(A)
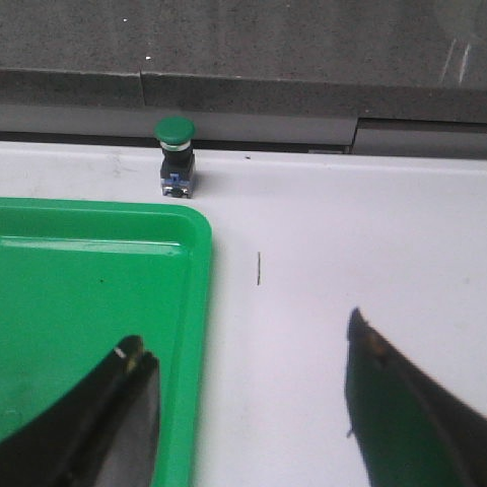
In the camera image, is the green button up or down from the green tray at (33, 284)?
Up
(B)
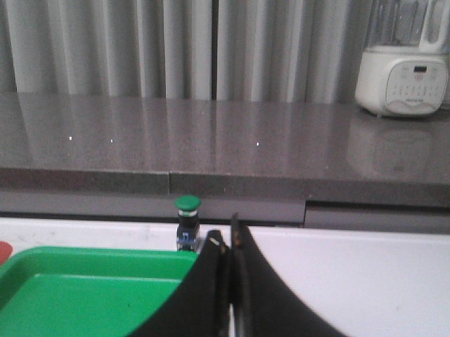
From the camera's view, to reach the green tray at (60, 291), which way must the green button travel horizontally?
Left
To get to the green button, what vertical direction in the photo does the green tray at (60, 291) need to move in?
Up
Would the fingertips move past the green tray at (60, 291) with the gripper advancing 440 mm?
Yes
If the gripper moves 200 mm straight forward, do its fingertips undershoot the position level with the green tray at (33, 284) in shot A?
Yes
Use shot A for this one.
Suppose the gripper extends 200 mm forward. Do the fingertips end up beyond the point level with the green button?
No
